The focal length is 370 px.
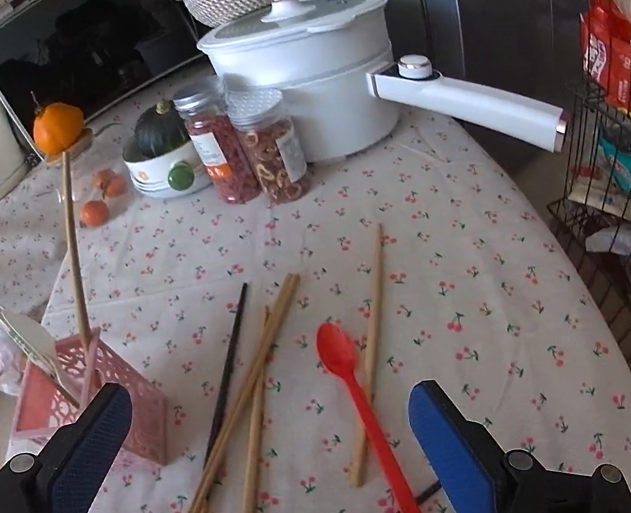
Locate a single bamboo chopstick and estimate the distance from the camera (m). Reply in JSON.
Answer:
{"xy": [370, 360], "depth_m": 0.254}

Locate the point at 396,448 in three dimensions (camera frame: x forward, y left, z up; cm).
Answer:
(21.2, -5.6, -12.3)

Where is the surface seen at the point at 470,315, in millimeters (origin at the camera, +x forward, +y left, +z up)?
(266, -122, -44)

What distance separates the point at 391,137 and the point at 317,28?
19.2 cm

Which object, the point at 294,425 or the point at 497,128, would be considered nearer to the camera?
the point at 294,425

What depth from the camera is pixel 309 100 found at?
1.170ft

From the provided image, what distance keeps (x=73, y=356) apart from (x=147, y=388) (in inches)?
2.56

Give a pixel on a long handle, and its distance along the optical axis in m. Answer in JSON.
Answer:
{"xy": [477, 107], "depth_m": 0.294}

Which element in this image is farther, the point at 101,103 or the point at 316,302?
the point at 101,103

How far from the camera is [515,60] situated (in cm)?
55.9

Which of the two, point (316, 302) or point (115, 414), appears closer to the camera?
point (115, 414)

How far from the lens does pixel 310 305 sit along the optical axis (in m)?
0.307

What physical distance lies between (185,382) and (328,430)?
0.130 meters

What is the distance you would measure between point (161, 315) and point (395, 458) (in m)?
0.253

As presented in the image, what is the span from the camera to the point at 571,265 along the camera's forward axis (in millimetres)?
269

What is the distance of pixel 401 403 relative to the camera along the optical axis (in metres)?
0.233

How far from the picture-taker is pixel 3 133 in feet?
1.531

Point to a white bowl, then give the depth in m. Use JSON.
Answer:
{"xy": [150, 176], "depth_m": 0.419}

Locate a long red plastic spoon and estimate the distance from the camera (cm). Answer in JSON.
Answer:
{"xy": [379, 437], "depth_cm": 21.1}

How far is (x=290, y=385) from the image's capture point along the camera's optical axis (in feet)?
0.854

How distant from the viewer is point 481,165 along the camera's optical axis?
380 millimetres
